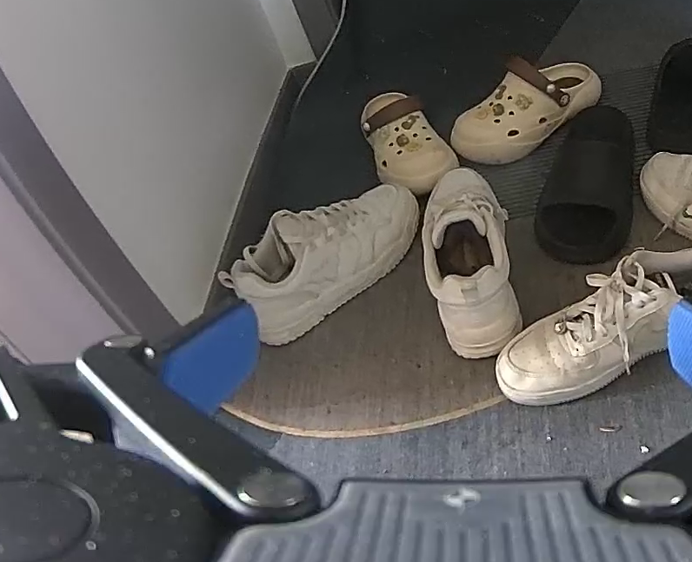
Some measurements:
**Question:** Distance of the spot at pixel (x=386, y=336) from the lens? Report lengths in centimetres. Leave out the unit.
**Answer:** 82.2

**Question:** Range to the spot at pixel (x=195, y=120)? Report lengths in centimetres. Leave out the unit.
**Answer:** 91.1

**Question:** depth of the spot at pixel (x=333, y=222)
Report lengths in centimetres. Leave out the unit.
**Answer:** 85.0

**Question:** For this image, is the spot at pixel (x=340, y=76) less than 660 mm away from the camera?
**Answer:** No.

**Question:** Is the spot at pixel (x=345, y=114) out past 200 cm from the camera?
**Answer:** No.

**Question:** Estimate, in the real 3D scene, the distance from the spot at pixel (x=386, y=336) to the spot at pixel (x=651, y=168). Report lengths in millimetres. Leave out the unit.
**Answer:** 411

